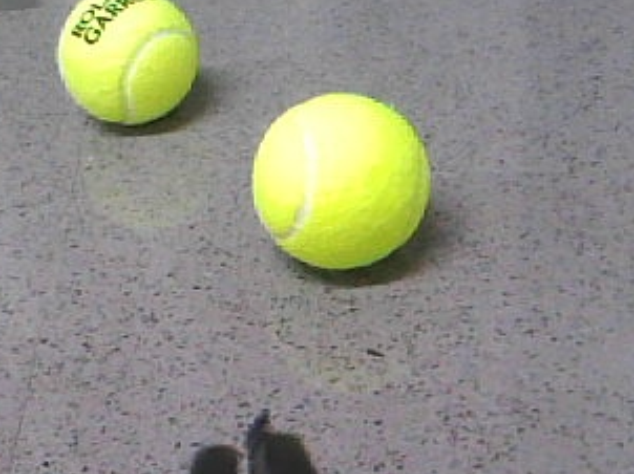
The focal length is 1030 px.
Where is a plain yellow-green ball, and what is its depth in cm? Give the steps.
Location: (343, 164)
Edges: (252, 181), (429, 181)
Apparent span = 429 - 252 = 177 px
Real span: about 6.5 cm
Distance from the camera = focal length * real span / apparent span = 1030 * 6.5 / 177 = 37.8 cm
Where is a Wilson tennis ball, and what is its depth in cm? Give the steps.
Location: (127, 51)
Edges: (77, 4), (176, 104)
Apparent span = sqrt((176 - 77)^2 + (104 - 4)^2) = 141 px
Real span: about 6.6 cm
Distance from the camera = focal length * real span / apparent span = 1030 * 6.6 / 141 = 48.2 cm
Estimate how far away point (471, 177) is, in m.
0.45
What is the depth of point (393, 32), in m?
0.57
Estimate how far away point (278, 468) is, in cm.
10.4
